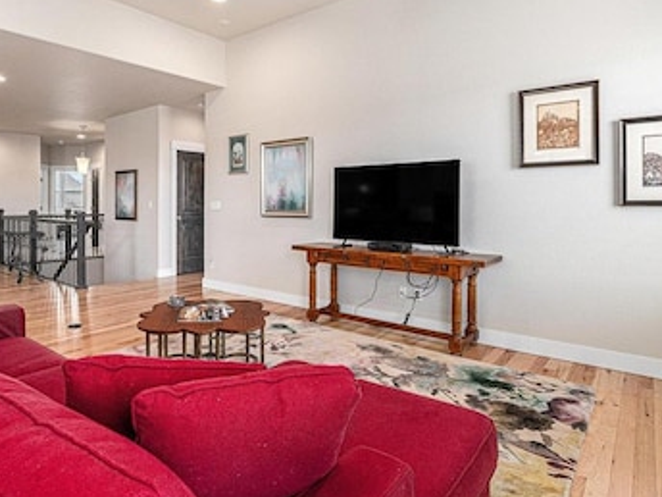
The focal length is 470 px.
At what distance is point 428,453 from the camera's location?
50.4 inches

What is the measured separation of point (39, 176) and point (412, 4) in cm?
868

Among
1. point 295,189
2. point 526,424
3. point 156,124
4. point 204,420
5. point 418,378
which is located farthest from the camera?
point 156,124

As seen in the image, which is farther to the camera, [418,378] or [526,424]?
[418,378]

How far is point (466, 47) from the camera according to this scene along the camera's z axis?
12.8 ft

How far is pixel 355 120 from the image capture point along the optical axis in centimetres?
455

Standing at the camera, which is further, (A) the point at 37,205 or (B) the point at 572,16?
(A) the point at 37,205

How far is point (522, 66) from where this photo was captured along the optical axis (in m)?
3.66

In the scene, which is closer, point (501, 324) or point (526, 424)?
point (526, 424)

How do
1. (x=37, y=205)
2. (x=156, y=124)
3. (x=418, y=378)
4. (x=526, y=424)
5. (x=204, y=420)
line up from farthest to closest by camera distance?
(x=37, y=205), (x=156, y=124), (x=418, y=378), (x=526, y=424), (x=204, y=420)

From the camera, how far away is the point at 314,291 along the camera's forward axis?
4428 mm

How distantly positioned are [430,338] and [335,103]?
2.39m

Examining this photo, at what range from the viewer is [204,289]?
5.86 m

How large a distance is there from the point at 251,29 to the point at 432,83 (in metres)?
2.36

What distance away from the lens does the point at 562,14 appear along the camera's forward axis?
3.50 m

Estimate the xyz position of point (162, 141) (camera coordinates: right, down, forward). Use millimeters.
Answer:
(-2487, -1562, 6588)

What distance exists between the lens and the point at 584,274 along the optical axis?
3535 millimetres

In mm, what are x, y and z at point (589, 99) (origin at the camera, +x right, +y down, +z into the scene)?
(1715, -1019, 3399)

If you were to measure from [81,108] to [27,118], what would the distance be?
1552 millimetres

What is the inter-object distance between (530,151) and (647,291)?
3.89ft

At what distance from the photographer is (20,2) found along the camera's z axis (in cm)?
358

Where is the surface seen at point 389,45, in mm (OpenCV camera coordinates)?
(495, -1838, 4291)

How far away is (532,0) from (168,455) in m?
3.99
